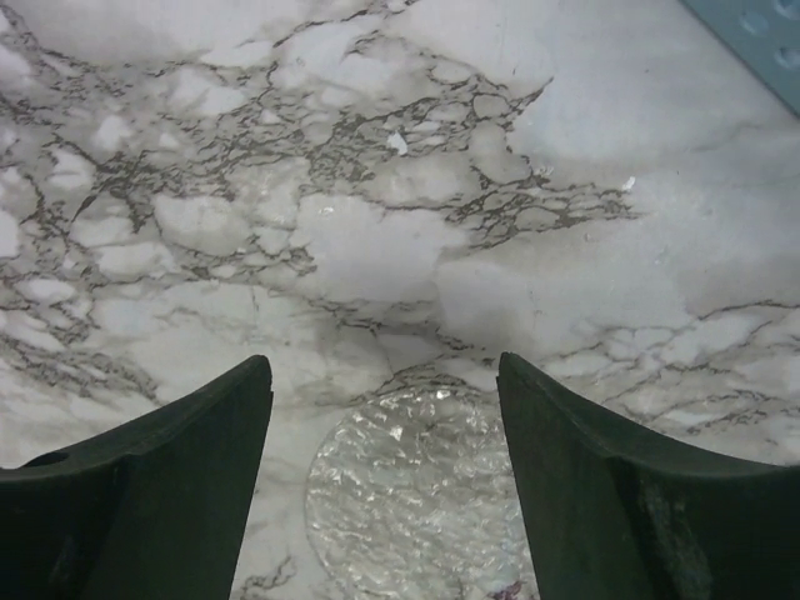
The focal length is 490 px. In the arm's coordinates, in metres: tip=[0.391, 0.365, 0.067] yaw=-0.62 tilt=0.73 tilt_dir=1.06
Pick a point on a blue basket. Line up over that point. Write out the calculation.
Blue basket: pixel (759, 30)
Where the gripper would land: (402, 335)
Gap right in the picture ~ 0.112 m
Gap up in the picture ~ 0.098 m
Picture right, in the arm's axes = (cos(yaw), sin(yaw)) = (cos(-0.62), sin(-0.62)) = (0.814, -0.581)
Picture up, in the arm's axes = (-sin(yaw), cos(yaw)) = (0.581, 0.814)
Move = gap right * picture right + gap up * picture up = 0.112 * (0.814, -0.581) + 0.098 * (0.581, 0.814) = (0.148, 0.015) m
Goal = tip + move = (0.391, 0.365) + (0.148, 0.015) = (0.539, 0.380) m
Length of the move = sqrt(0.148**2 + 0.015**2) = 0.149 m
Lined up before moving (within 0.02 m)? 0.149 >= 0.02, so no
